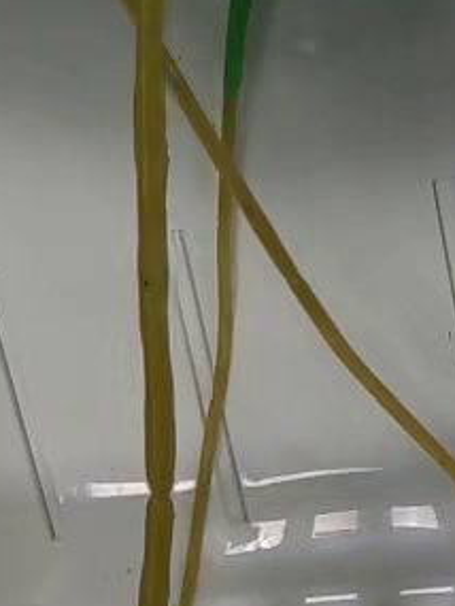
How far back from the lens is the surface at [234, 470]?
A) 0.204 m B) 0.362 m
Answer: A)
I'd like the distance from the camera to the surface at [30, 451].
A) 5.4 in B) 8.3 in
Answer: B)
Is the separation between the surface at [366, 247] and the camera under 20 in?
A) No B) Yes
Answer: B)
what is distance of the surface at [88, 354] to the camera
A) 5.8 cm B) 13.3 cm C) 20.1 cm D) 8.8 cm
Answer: C)
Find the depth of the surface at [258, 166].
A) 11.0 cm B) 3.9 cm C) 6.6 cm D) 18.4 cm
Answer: D)
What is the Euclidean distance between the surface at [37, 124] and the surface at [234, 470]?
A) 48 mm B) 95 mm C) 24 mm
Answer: B)
